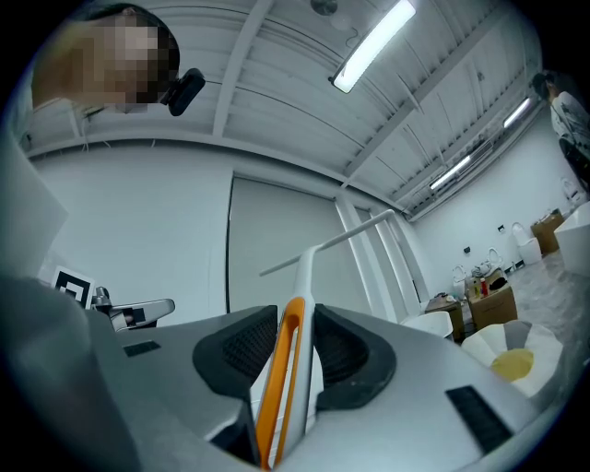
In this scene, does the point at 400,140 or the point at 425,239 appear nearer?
the point at 400,140

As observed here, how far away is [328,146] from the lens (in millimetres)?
1617

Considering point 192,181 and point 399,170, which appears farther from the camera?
point 399,170

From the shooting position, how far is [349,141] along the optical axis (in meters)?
1.577

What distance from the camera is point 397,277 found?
1.953 m

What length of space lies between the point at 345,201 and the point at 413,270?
6.906 ft

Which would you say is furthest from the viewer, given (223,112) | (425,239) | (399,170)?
(425,239)

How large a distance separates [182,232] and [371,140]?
2.327m

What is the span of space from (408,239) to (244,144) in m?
3.494

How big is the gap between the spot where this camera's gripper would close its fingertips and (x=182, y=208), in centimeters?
112.1

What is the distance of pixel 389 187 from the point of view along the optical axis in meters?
2.499

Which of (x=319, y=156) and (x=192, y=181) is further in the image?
(x=319, y=156)

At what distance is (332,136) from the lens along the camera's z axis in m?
1.504

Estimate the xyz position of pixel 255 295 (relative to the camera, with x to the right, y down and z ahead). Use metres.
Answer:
(-0.284, 0.433, 0.933)

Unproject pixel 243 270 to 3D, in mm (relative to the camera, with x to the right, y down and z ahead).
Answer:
(-383, 263, 983)

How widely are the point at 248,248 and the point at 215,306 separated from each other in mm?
508

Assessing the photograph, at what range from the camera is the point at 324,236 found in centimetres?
158.3

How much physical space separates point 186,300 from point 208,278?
0.599 ft

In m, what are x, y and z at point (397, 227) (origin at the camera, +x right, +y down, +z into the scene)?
(2.269, -0.177, 2.681)

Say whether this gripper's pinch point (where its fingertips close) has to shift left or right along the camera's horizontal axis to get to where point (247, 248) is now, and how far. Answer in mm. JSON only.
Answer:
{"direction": "left", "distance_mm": 377}

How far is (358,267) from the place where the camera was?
1613 mm

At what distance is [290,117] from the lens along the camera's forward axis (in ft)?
4.057

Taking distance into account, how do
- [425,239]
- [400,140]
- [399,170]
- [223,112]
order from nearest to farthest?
[223,112], [400,140], [399,170], [425,239]

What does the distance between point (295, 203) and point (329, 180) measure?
0.777 metres

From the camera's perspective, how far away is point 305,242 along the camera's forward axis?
1397mm

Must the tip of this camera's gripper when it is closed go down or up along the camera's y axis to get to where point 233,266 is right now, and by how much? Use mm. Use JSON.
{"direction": "down", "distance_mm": 180}

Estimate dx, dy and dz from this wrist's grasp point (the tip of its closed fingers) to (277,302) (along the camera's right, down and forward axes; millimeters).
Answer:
(-130, 452, 868)
